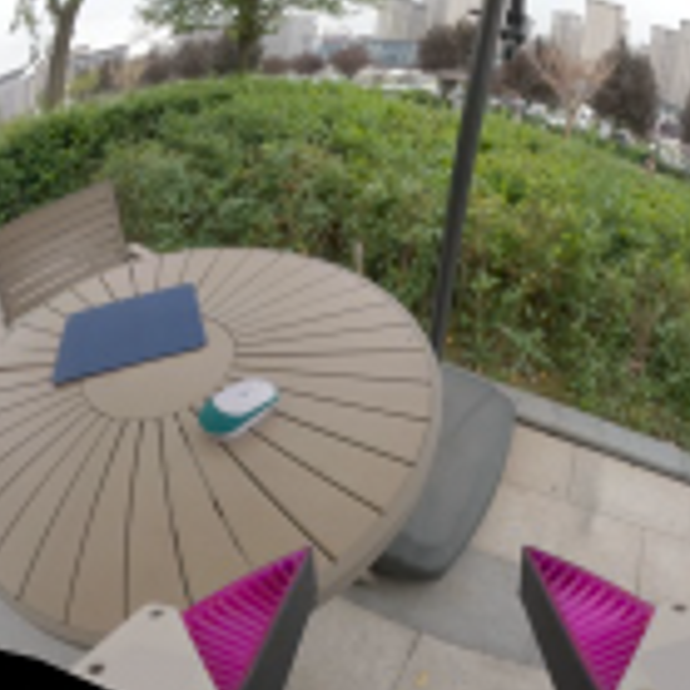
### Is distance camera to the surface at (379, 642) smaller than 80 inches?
yes

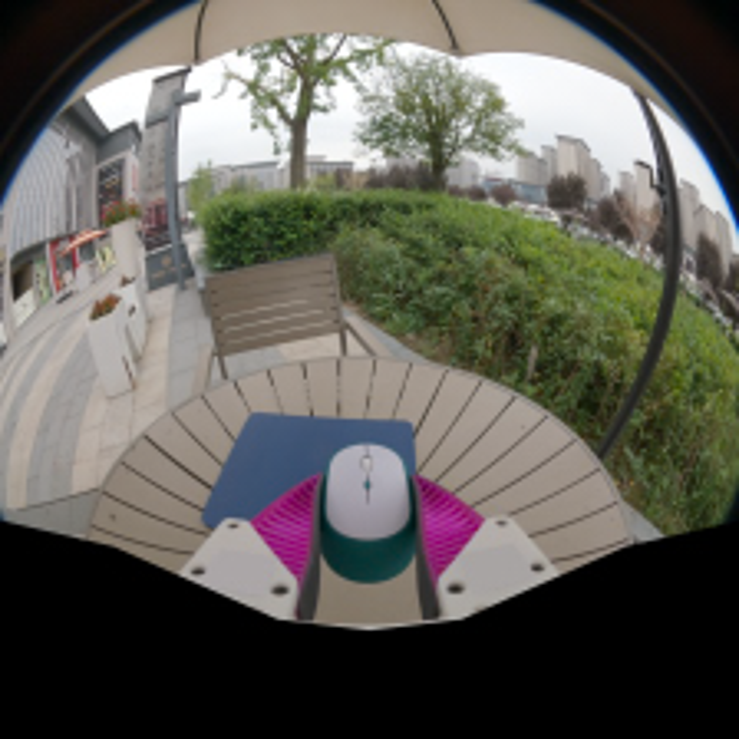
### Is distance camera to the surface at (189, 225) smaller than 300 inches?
yes

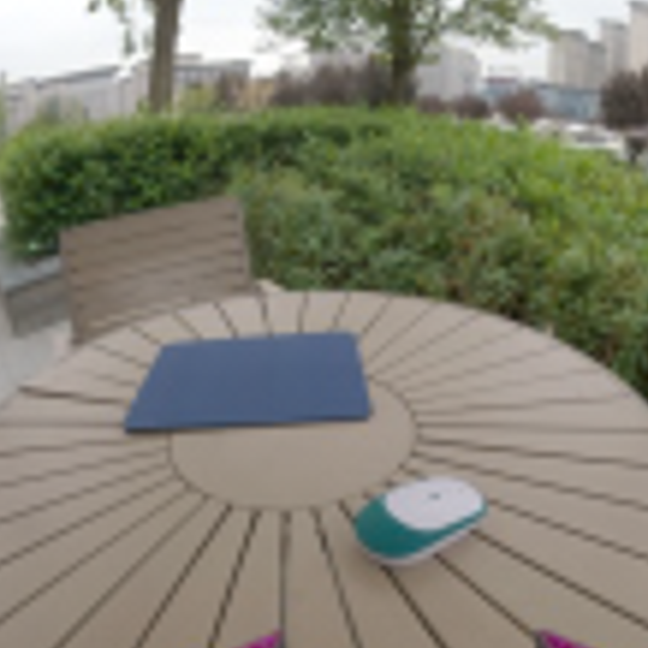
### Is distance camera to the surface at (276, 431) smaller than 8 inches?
no

